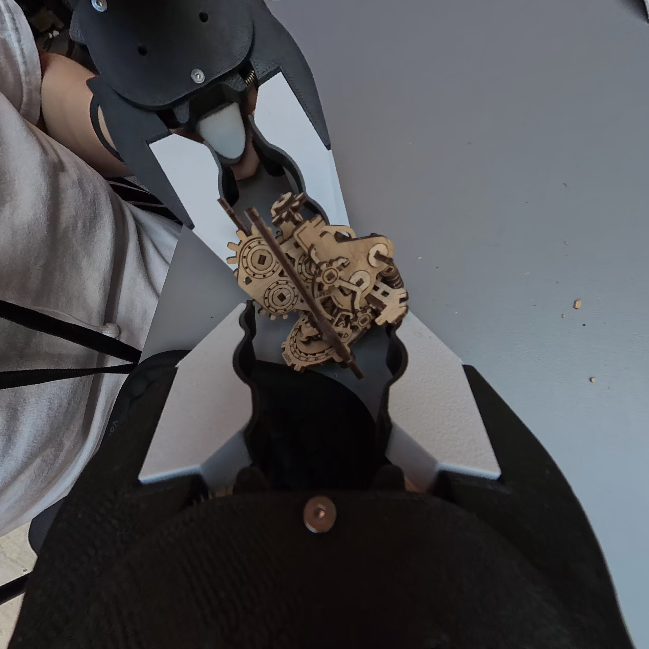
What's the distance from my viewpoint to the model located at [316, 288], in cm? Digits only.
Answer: 11.4
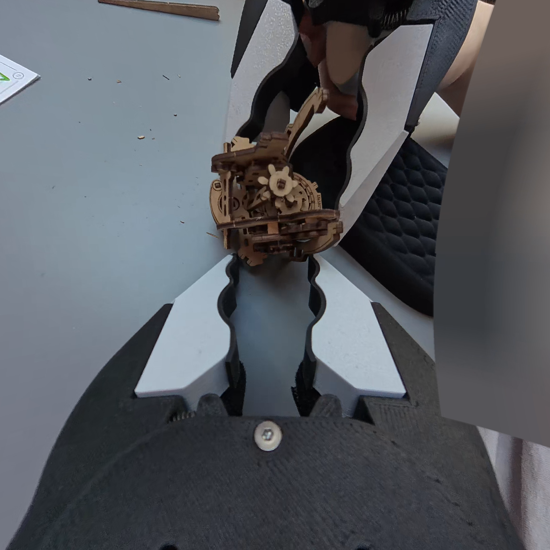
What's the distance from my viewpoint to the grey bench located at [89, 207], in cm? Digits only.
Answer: 14.7
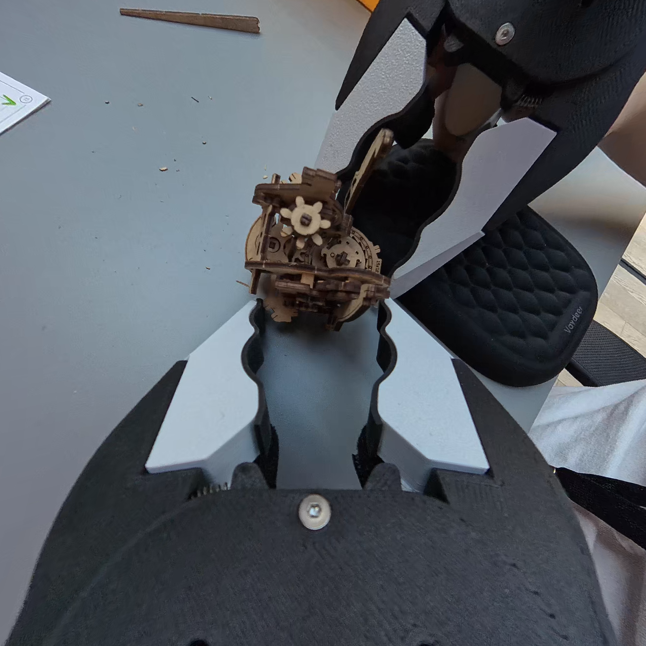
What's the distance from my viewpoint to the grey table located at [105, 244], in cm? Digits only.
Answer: 15.0
